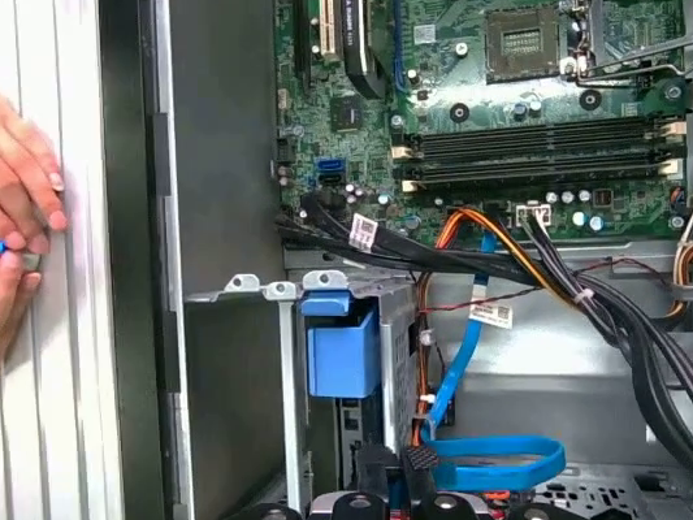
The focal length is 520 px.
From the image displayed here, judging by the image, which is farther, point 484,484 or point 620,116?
point 620,116

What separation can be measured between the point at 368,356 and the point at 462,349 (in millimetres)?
90

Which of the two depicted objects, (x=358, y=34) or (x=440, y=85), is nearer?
(x=358, y=34)

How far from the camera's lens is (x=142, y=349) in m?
0.20

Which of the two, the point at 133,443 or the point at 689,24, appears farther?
the point at 689,24

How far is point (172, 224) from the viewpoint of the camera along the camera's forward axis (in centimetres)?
20.1

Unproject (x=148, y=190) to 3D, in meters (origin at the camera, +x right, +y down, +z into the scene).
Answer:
(-0.075, -0.026, 0.198)

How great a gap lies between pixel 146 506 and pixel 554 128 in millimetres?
281

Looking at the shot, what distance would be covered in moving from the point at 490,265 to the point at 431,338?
0.159 ft

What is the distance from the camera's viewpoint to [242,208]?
0.29 metres

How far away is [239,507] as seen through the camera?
271mm

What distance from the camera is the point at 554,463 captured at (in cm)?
17.4

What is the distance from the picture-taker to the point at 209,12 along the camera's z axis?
0.25 meters

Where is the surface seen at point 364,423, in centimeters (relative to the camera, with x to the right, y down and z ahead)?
(0.7, 6.3, 19.7)

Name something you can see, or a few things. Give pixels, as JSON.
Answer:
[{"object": "blue data cable", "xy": [494, 462]}]

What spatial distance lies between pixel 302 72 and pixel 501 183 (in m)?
0.15

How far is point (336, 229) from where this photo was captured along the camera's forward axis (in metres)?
0.28

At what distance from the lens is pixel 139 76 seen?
0.20m
